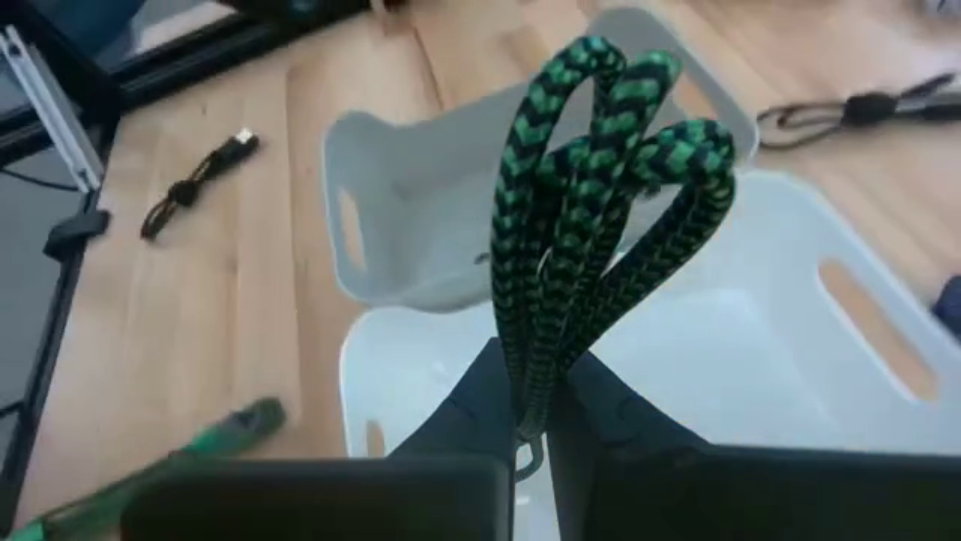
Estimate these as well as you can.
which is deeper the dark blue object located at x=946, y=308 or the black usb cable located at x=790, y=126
black usb cable
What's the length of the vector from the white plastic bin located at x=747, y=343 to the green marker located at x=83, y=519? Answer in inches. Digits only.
14.3
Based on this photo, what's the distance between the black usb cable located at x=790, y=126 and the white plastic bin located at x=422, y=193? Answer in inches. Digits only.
9.2
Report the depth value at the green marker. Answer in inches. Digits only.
10.5
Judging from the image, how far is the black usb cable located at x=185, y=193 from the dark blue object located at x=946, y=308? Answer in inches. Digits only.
19.6
